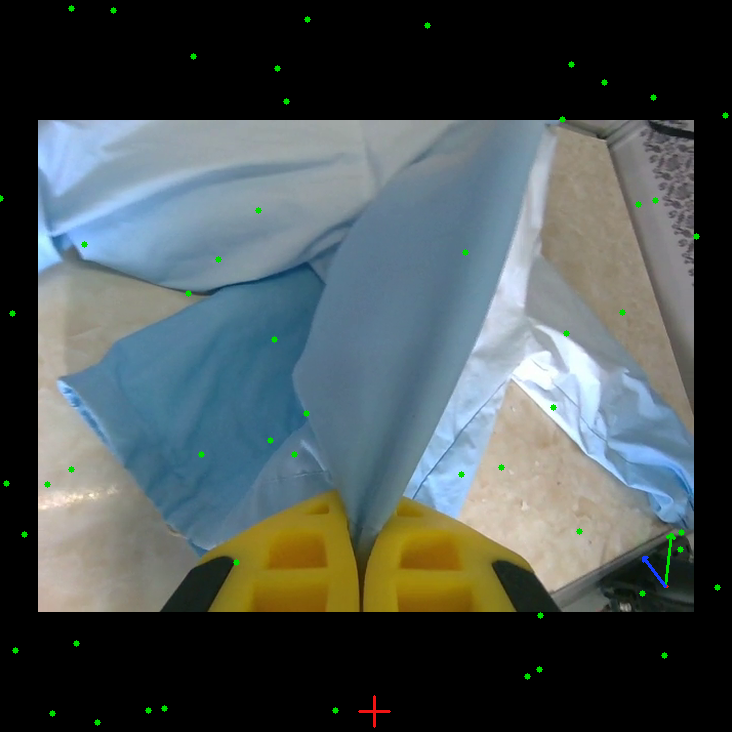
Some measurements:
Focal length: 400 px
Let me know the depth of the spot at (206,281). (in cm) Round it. around 33 centimetres
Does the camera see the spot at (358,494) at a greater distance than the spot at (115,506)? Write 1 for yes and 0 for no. 0
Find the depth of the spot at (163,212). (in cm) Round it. around 31 centimetres
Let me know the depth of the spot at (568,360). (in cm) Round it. around 51 centimetres
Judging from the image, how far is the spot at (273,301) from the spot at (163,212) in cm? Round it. around 11 centimetres
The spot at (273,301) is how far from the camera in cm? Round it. around 34 centimetres
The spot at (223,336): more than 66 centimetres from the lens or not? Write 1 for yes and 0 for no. 0
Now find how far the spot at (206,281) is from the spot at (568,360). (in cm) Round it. around 44 centimetres
